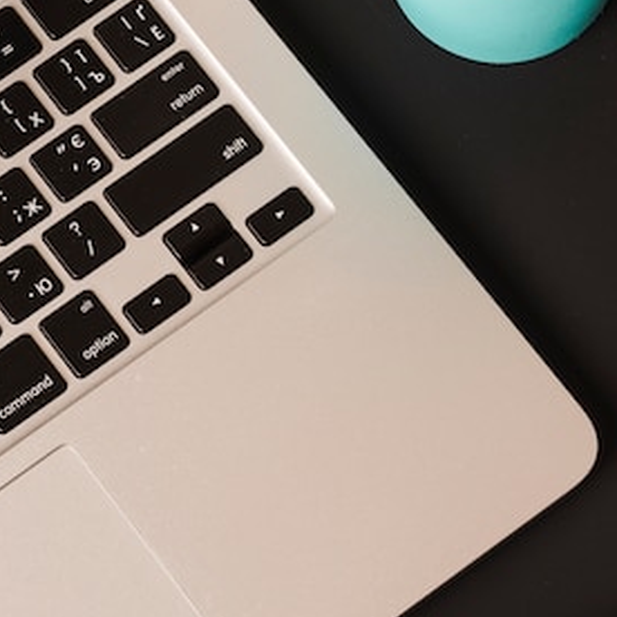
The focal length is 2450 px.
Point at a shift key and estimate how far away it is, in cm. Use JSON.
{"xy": [184, 171], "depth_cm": 60.7}
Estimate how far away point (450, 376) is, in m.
0.598
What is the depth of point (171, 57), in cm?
61.6
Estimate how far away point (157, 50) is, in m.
0.615
